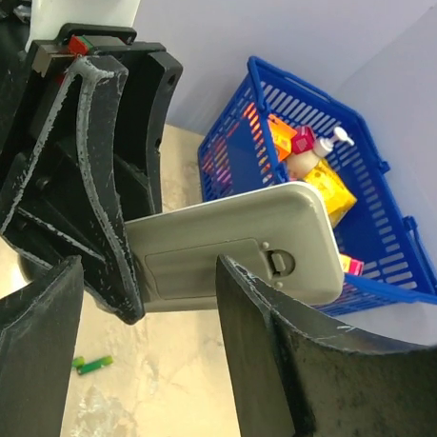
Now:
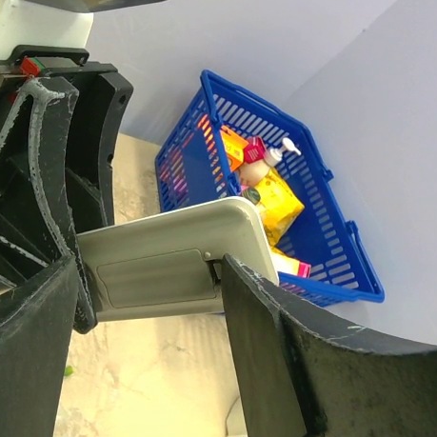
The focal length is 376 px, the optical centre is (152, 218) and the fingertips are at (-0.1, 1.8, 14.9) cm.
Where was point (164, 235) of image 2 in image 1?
[216, 224]
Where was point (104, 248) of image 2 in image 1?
[152, 236]
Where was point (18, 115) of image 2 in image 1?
[66, 97]
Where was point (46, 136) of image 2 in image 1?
[94, 118]
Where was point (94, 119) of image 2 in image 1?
[143, 101]
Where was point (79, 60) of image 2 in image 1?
[127, 39]
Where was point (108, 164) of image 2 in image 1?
[155, 149]
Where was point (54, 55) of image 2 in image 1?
[102, 34]
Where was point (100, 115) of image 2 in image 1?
[148, 97]
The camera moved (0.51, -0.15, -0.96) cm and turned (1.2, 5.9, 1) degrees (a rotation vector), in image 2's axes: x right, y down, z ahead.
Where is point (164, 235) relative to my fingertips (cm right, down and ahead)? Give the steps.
Match in image 1: (216, 224)
Lens distortion: small
Corrected for the turn = (216, 224) rotated by (-1.2, -5.9, -1) degrees = (177, 231)
Disparity in x = 177 - 164 = 13 px
Pixels from centre = 177 - 152 = 25 px
Depth = (focal length * move right - pixels from centre * move ahead) / disparity = (376 * 0.51 - 25 * (-0.96)) / 13 = (191.76 - (-24)) / 13 = 215.76 / 13 = 16.6 cm
Right of the camera = (x - centre x) * depth / focal length = (164 - 152) * 16.6 / 376 = 0.5 cm
Down from the camera = (y - centre y) * depth / focal length = (235 - 218) * 16.6 / 376 = 0.8 cm
From the fingertips = (right, down, depth) - fingertips = (0.5, 0.8, 16.6) - (-0.1, 1.8, 14.9) = (0.6, -1.0, 1.7) cm
If I closed now, would that point be between the fingertips? no
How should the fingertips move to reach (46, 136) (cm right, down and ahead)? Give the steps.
Match in image 1: (94, 118)
Lens distortion: small
Corrected for the turn = (94, 118) rotated by (-1.2, -5.9, -1) degrees = (52, 126)
Disparity in y = 126 - 136 = -10 px
Pixels from centre = 126 - 218 = -92 px
Depth = (focal length * move down - pixels from centre * move ahead) / disparity = (376 * (-0.15) - (-92) * (-0.96)) / (-10) = (-56.4 - 88.32) / (-10) = -144.72 / (-10) = 14.5 cm
Right of the camera = (x - centre x) * depth / focal length = (46 - 152) * 14.5 / 376 = -4.1 cm
Down from the camera = (y - centre y) * depth / focal length = (136 - 218) * 14.5 / 376 = -3.2 cm
From the fingertips = (right, down, depth) - fingertips = (-4.1, -3.2, 14.5) - (-0.1, 1.8, 14.9) = (-4.0, -5.0, -0.4) cm
If I closed now, would that point be between the fingertips? no
